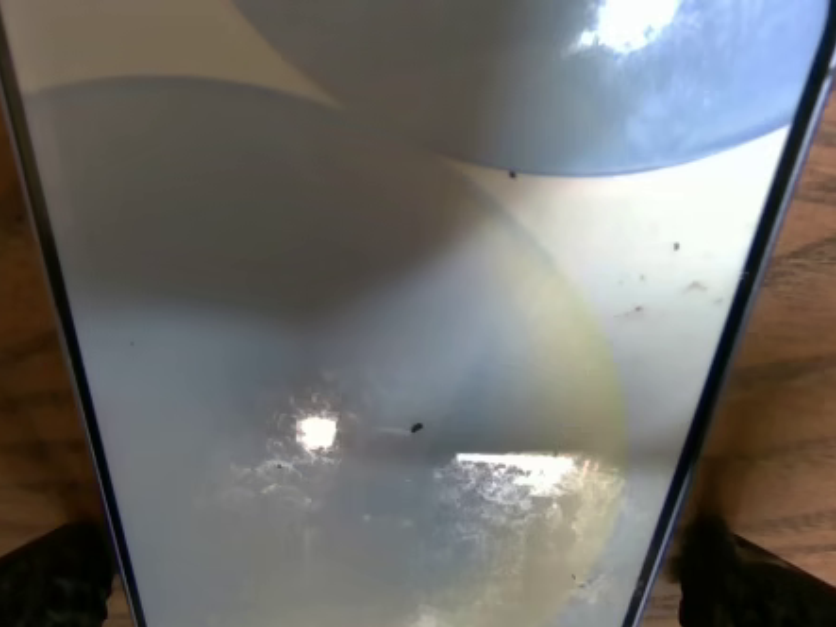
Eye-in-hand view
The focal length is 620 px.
<question>Where does the phone lie vertically with respect to the gripper's line of approach, according to the wrist camera?</question>
<answer>Up by 5.7cm.</answer>
<question>how far away is the phone from the camera in this shot</question>
<answer>6.0cm.</answer>
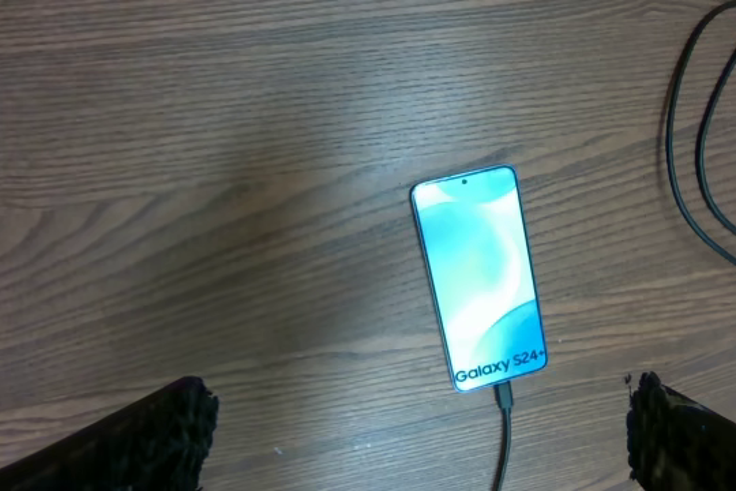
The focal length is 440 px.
<question>how far away is the phone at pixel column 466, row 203 from the camera in this shot</question>
<answer>30.6cm.</answer>
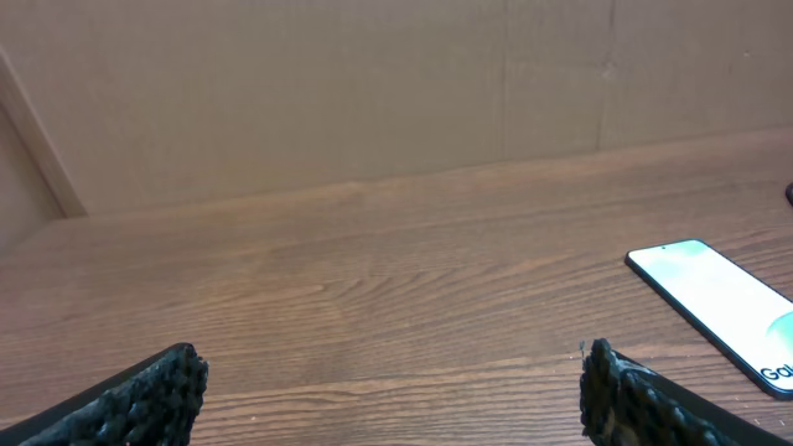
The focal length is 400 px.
<question>how far away is the phone at pixel column 731, row 305 from the camera in this shot</question>
<answer>30.7cm.</answer>
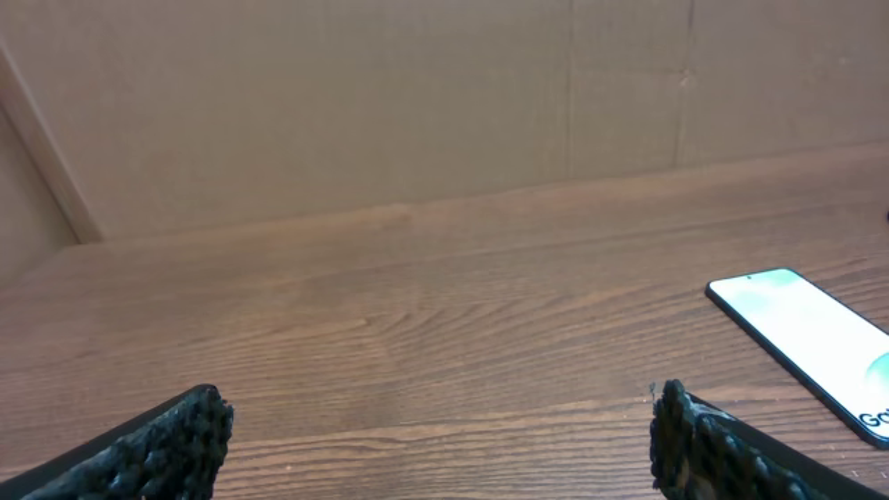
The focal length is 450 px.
<question>how far away is the phone from the camera in this shot</question>
<answer>30.7cm.</answer>
